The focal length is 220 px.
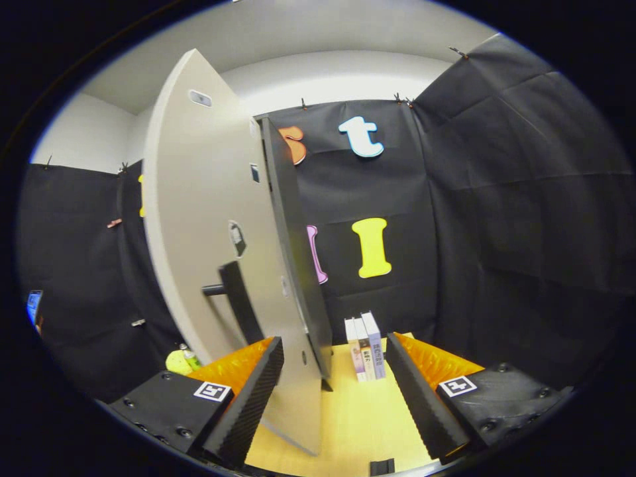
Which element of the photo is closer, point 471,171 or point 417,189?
point 471,171

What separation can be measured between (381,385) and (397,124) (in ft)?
4.45

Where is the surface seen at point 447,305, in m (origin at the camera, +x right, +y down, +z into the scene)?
(0.693, 0.413, 0.969)

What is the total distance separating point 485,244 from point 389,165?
24.81 inches

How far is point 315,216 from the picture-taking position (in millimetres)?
1006

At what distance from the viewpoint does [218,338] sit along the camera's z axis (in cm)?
15.3

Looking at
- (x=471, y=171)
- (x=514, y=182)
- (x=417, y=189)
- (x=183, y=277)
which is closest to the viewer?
(x=183, y=277)

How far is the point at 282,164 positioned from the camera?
0.55 meters

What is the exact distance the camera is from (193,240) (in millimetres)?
162

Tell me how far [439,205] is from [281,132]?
90.3cm

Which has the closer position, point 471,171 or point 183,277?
point 183,277

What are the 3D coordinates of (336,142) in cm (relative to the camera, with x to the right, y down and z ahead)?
(8.5, -54.6, 97.9)

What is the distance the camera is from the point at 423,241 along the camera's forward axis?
1.01 meters

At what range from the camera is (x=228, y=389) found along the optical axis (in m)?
0.07

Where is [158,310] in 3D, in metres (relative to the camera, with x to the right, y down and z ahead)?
(-0.959, 0.467, 0.963)

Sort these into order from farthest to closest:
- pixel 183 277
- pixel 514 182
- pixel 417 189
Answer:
pixel 417 189
pixel 514 182
pixel 183 277

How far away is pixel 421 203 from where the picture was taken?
3.287ft

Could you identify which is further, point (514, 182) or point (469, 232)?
point (469, 232)

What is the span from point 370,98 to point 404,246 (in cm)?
98.8

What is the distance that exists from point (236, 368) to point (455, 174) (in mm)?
1075

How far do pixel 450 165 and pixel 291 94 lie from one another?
37.87 inches

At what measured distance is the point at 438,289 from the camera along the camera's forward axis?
3.359 feet

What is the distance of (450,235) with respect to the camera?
939 mm
